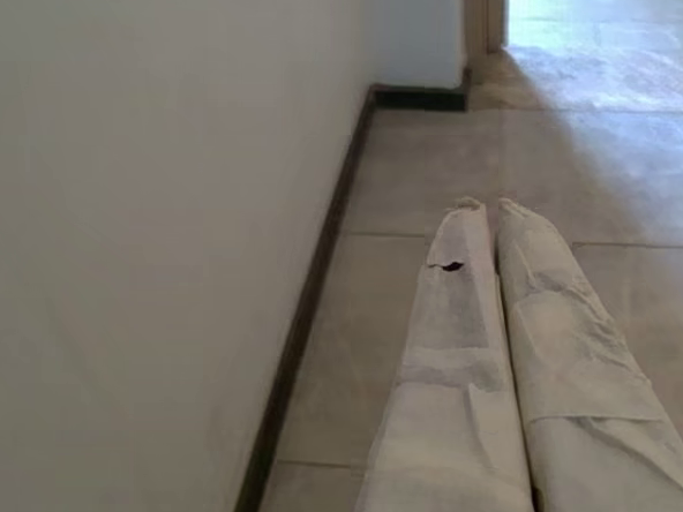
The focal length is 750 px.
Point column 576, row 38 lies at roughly 1580 millimeters from the camera.
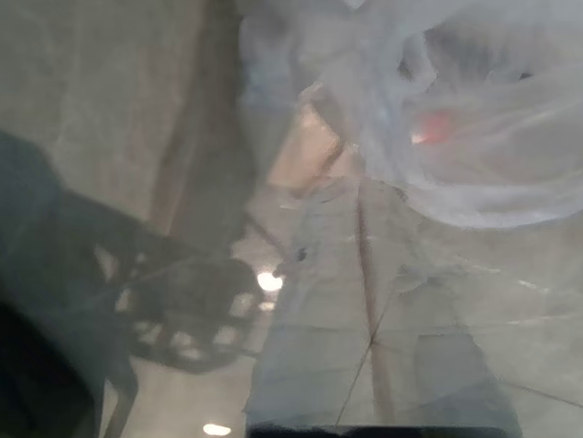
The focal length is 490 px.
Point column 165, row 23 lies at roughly 551 millimeters from the camera.
